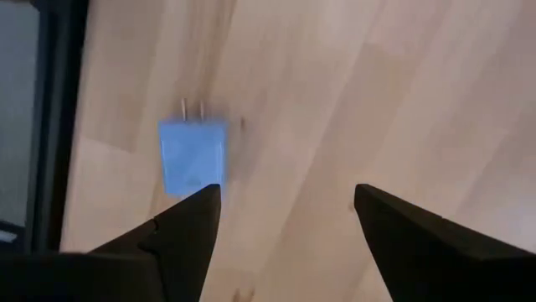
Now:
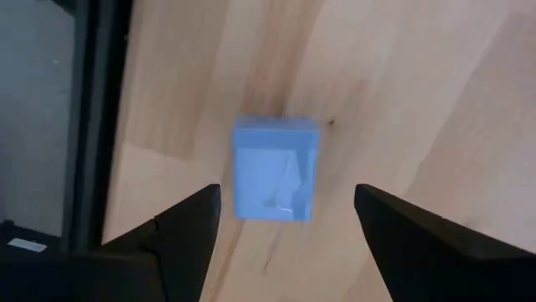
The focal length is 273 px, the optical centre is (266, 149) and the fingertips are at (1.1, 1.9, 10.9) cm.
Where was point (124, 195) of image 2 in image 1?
[80, 185]
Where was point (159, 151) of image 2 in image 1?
[108, 143]
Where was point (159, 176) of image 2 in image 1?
[108, 166]
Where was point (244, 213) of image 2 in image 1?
[169, 191]
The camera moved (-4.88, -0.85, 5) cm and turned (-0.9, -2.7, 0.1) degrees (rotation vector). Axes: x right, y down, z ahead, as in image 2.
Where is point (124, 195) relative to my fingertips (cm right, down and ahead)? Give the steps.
Match in image 1: (80, 185)
Lens distortion: small, but there's too little parallax to triangulate reliably
Depth by eye ≈ 18.3 cm
Right of the camera = (x - centre x) * depth / focal length = (124 - 266) * 18.3 / 273 = -9.5 cm
Down from the camera = (y - centre y) * depth / focal length = (195 - 149) * 18.3 / 273 = 3.1 cm
Offset = (right, down, depth) - fingertips = (-9.5, 3.1, 18.3) - (1.1, 1.9, 10.9) = (-10.6, 1.2, 7.4) cm
Between the fingers? no
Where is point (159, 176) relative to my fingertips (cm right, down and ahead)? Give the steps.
Match in image 1: (108, 166)
Lens distortion: small
Without the rotation = (108, 166) rotated by (0.9, 2.7, -0.1) degrees = (125, 162)
Parallax in x = 125 - 159 = -34 px
Pixels from centre = 125 - 266 = -141 px
Depth = (focal length * move right - pixels from centre * move ahead) / parallax = (273 * (-4.88) - (-141) * 5) / (-34) = (-1332.24 - (-705)) / (-34) = -627.24 / (-34) = 18.4 cm
Right of the camera = (x - centre x) * depth / focal length = (159 - 266) * 18.4 / 273 = -7.2 cm
Down from the camera = (y - centre y) * depth / focal length = (176 - 149) * 18.4 / 273 = 1.8 cm
Offset = (right, down, depth) - fingertips = (-7.2, 1.8, 18.4) - (1.1, 1.9, 10.9) = (-8.3, -0.1, 7.5) cm
Between the fingers? no
